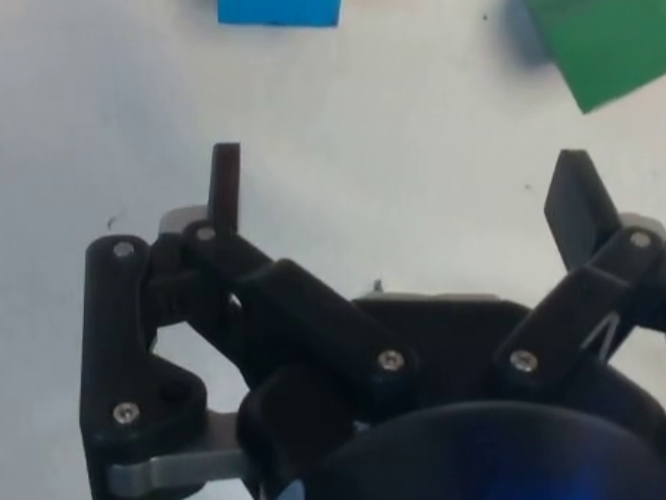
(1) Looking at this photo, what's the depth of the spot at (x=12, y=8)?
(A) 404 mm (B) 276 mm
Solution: (A) 404 mm
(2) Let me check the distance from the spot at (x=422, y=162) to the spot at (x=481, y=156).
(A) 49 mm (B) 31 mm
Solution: (B) 31 mm
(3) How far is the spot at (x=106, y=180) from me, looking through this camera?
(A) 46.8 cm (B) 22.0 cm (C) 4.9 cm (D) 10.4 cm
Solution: (A) 46.8 cm
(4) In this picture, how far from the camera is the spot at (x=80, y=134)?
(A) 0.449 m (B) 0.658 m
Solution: (A) 0.449 m
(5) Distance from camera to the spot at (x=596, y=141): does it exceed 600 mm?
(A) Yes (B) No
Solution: (B) No
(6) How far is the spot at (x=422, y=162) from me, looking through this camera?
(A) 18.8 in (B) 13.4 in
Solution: (A) 18.8 in
